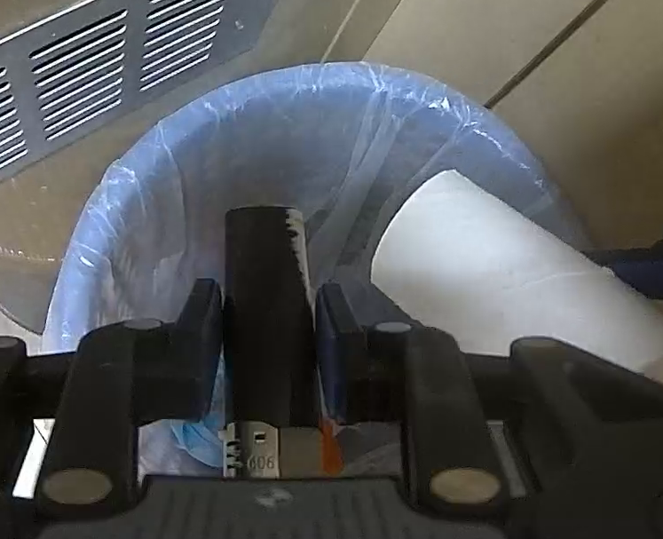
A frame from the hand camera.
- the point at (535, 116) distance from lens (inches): 11.5
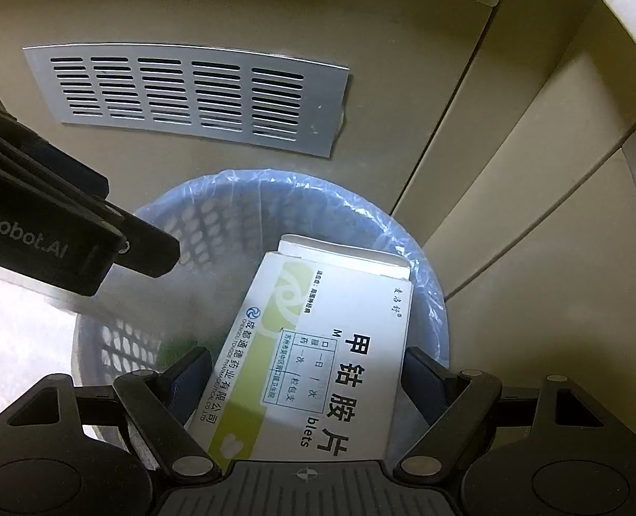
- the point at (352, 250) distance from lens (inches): 6.7
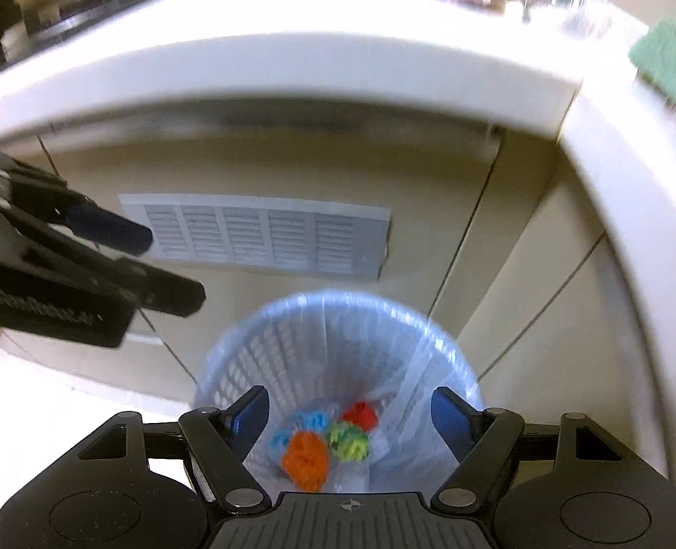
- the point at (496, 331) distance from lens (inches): 11.0
